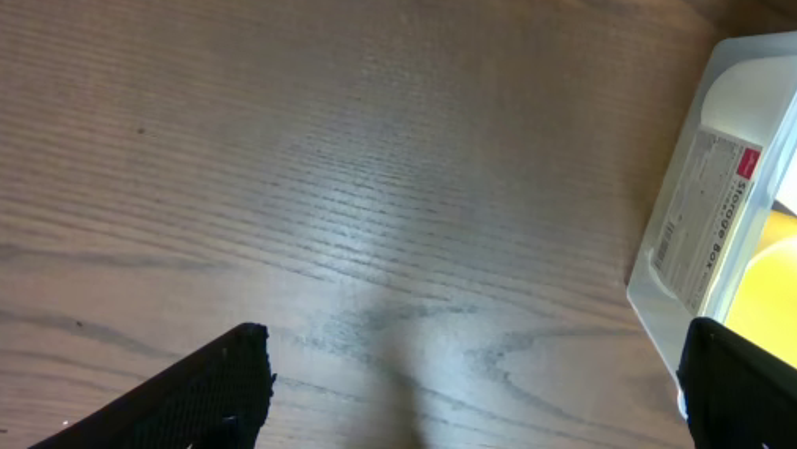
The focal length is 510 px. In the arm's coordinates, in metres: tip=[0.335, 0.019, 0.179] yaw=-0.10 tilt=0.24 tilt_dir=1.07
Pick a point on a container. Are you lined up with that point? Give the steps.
Container: at (736, 207)
Where the gripper would land: (431, 146)
Gap right in the image ≈ 0.121 m
Gap up in the image ≈ -0.009 m
Image right, in the arm's axes = (cos(yaw), sin(yaw)) = (cos(-0.10), sin(-0.10)) = (0.995, -0.100)
Image up, in the arm's axes = (-sin(yaw), cos(yaw)) = (0.100, 0.995)
Move = gap right × image right + gap up × image up = 0.121 × (0.995, -0.100) + (-0.009) × (0.100, 0.995) = (0.119, -0.021) m
Goal = tip + move = (0.335, 0.019) + (0.119, -0.021) = (0.454, -0.002) m
Length of the move = √(0.119² + (-0.021)²) = 0.121 m
Lined up (within 0.02 m)? 0.121 ≥ 0.02, so no
